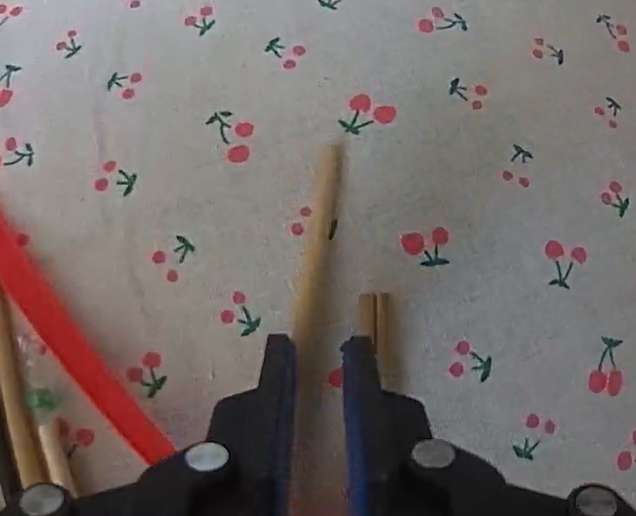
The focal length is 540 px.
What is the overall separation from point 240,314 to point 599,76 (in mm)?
148

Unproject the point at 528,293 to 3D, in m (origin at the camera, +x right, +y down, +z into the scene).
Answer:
(0.060, 0.011, 0.144)

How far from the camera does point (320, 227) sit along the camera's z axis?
0.146 m

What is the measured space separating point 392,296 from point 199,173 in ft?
0.212

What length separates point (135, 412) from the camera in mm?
128

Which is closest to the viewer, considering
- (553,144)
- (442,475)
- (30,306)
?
(442,475)

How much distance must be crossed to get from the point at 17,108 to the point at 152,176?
58 millimetres

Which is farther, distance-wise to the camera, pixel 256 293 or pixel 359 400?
pixel 256 293

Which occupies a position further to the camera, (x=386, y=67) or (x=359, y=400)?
(x=386, y=67)

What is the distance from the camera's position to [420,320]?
142 millimetres

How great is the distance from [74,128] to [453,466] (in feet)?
0.469

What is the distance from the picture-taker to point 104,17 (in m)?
0.163

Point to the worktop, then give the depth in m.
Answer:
(515, 109), 0.160 m

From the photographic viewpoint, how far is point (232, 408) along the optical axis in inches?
3.76

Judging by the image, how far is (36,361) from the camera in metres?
0.134

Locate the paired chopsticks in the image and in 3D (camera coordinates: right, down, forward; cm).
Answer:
(374, 308), at (1.5, 1.3, 14.0)

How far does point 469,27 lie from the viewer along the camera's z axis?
16.7 centimetres

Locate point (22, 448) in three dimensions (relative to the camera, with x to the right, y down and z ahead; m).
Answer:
(-0.081, 0.054, 0.124)

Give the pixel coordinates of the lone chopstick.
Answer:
(321, 230)

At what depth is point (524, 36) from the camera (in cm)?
16.7
